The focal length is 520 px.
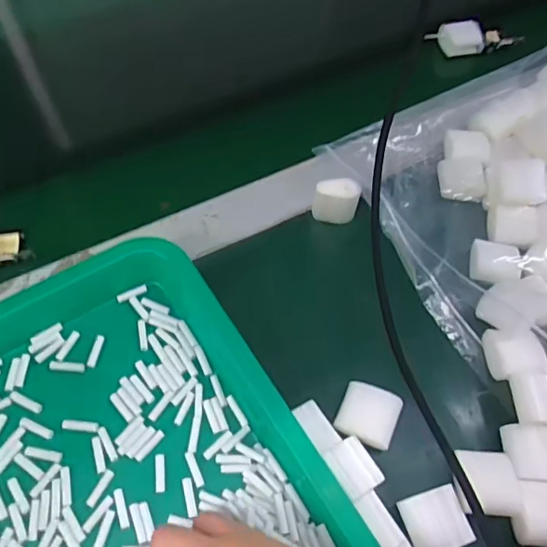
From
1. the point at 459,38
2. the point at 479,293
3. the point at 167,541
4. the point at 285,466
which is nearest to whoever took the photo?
the point at 167,541

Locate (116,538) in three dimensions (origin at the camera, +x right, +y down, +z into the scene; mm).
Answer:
(-93, 156, 307)

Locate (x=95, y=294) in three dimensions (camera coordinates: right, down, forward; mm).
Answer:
(-132, 15, 385)

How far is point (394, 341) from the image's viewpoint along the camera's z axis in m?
0.308

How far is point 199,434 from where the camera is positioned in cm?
33.9

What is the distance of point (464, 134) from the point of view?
46.0 cm

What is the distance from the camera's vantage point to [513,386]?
0.343 metres

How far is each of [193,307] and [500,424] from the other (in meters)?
0.223

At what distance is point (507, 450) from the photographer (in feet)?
1.096

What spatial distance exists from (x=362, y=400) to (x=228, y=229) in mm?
177

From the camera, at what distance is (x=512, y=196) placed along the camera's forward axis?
0.417 m

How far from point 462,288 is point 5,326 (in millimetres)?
330

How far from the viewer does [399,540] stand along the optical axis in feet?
0.987

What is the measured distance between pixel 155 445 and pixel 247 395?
2.62 inches

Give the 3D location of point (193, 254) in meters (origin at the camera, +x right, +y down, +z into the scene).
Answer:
(-0.063, -0.015, 0.410)

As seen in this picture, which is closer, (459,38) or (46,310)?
(46,310)

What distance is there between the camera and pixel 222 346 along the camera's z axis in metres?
0.360

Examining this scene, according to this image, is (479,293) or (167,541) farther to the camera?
(479,293)

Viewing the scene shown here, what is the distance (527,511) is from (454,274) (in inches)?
6.39

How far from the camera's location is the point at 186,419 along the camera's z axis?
34.3 cm

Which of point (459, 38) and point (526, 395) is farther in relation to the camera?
point (459, 38)

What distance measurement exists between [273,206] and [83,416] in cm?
21.9

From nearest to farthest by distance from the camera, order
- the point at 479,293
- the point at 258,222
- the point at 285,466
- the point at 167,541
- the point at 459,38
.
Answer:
the point at 167,541, the point at 285,466, the point at 479,293, the point at 258,222, the point at 459,38
